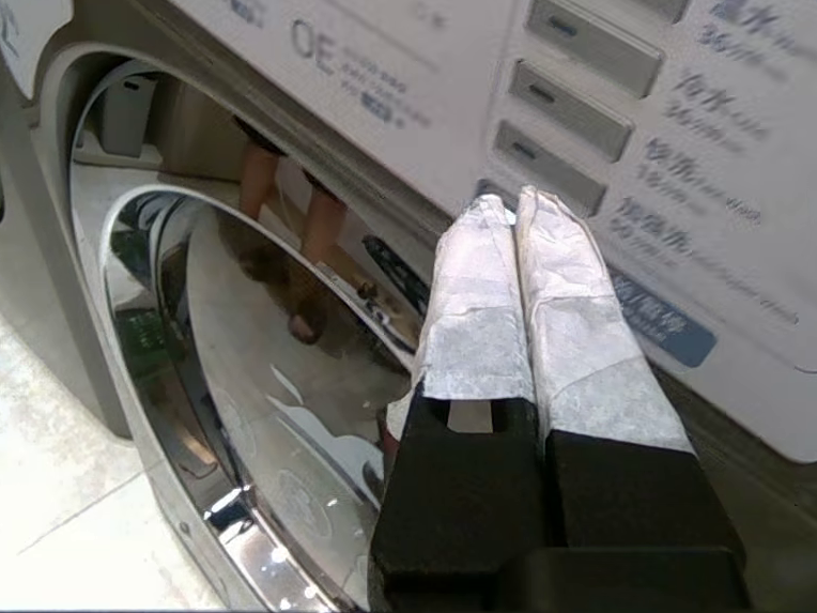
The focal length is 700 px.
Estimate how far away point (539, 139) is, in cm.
15.9
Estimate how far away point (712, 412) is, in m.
0.170
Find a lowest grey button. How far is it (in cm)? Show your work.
Pixel: (597, 41)
Endpoints: (530, 8), (655, 76)
Apparent span = √((655 − 530)² + (76 − 8)²) = 142 px
True span ≈ 2.9 cm
Distance from the camera = focal length × true span / apparent span = 700 × 2.9 / 142 = 14.3 cm
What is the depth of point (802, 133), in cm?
12.1
